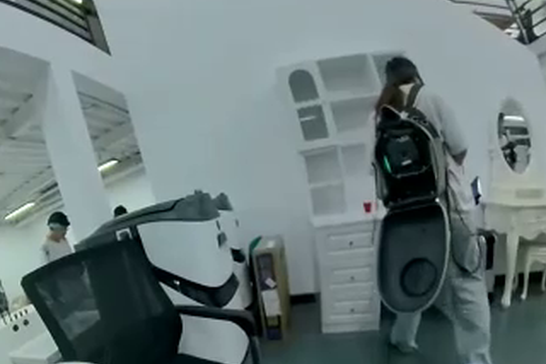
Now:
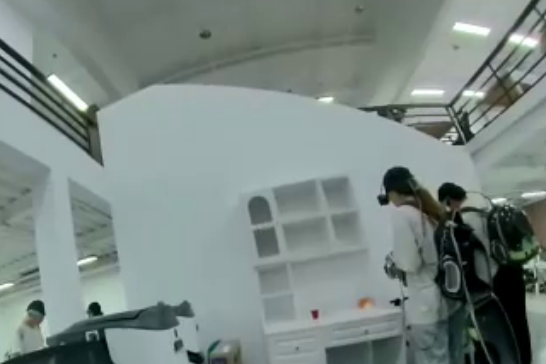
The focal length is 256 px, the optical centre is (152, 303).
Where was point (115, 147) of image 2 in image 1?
[120, 33]
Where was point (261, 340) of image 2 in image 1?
[309, 235]
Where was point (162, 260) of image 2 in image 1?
[192, 151]
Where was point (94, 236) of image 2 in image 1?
[111, 137]
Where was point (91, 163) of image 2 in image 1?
[95, 52]
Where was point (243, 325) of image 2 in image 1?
[287, 219]
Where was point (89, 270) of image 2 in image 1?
[111, 176]
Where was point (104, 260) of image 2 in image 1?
[126, 163]
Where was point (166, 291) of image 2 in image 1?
[200, 184]
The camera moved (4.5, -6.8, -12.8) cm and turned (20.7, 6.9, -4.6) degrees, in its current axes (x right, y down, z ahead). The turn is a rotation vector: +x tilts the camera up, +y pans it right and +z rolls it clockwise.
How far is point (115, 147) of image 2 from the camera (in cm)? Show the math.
In image 1: (120, 33)
Lens distortion: too large to triangulate
Depth by eye ≈ 263.3 cm
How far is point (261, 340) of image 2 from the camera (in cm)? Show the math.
In image 1: (309, 235)
Lens distortion: too large to triangulate
Depth by eye ≈ 216.0 cm
